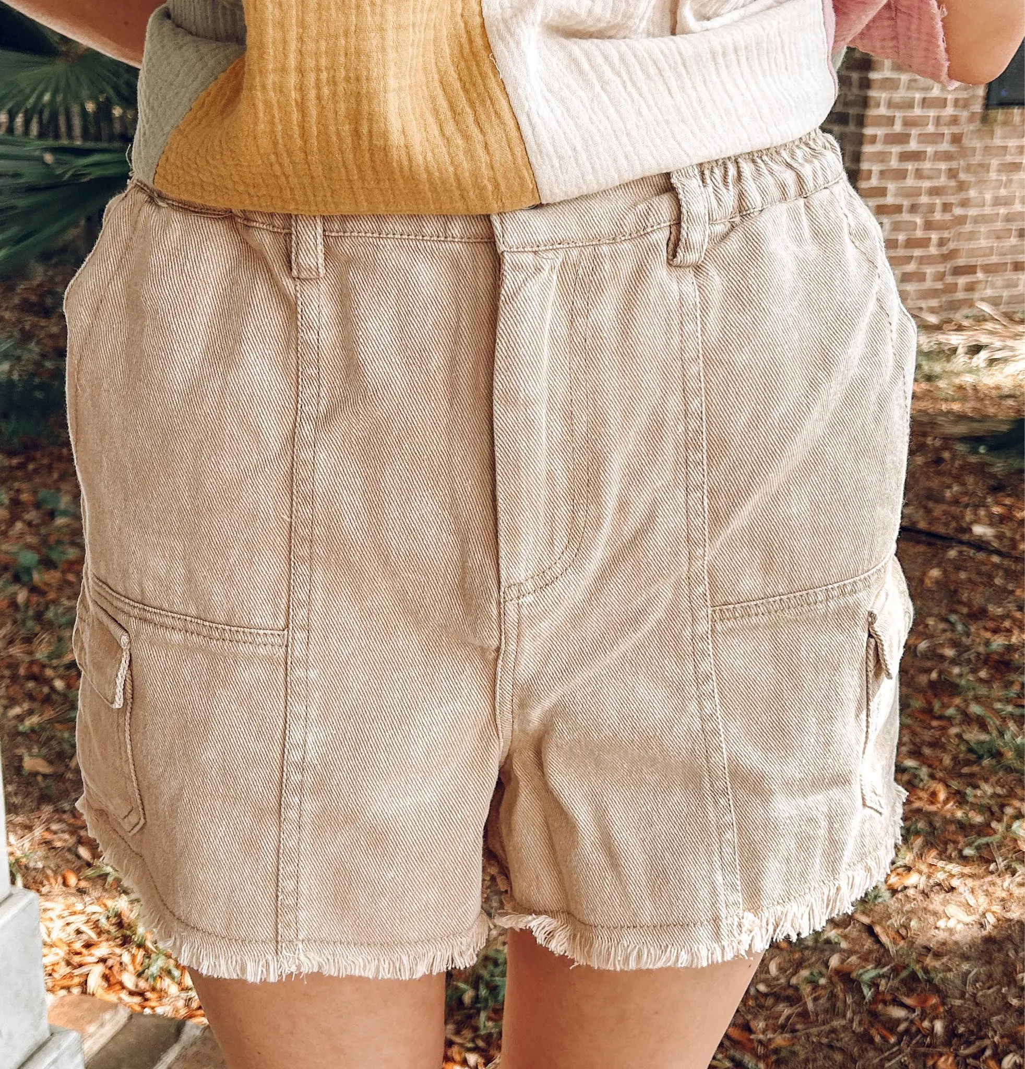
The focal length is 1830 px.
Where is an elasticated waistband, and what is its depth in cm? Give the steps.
Location: (603, 208)
Endpoints: (154, 197), (843, 175)
Size in the image = sqrt((843 - 154)^2 + (197 - 175)^2) = 689 px
Actual size: about 32.3 cm
Distance = focal length * actual size / size in the image = 1830 * 32.3 / 689 = 85.8 cm
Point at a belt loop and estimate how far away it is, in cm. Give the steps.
Location: (691, 217)
Endpoints: (688, 167), (692, 266)
Size in the image = sqrt((692 - 688)^2 + (266 - 167)^2) = 99 px
Actual size: about 4.7 cm
Distance = focal length * actual size / size in the image = 1830 * 4.7 / 99 = 86.9 cm
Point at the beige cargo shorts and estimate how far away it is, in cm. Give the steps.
Location: (494, 567)
Endpoints: (83, 676), (904, 458)
Size in the image = sqrt((904 - 83)^2 + (676 - 458)^2) = 849 px
Actual size: about 41.4 cm
Distance = focal length * actual size / size in the image = 1830 * 41.4 / 849 = 89.2 cm
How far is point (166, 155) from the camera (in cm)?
87.7
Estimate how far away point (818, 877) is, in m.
0.961
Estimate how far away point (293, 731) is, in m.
0.898
